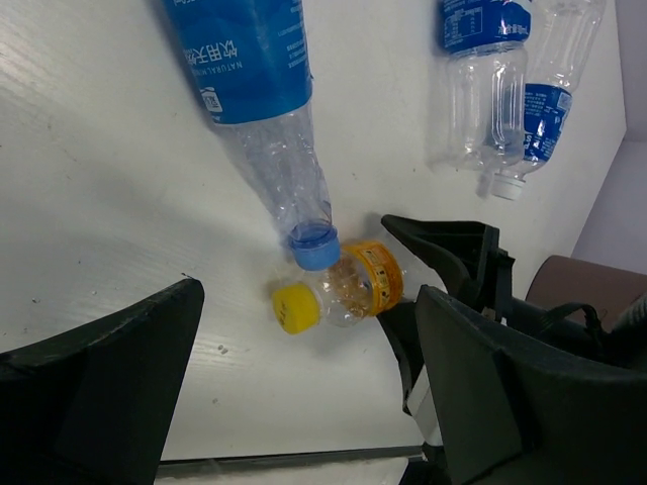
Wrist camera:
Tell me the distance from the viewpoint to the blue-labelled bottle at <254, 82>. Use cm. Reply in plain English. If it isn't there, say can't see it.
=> Somewhere near 17.8 centimeters.
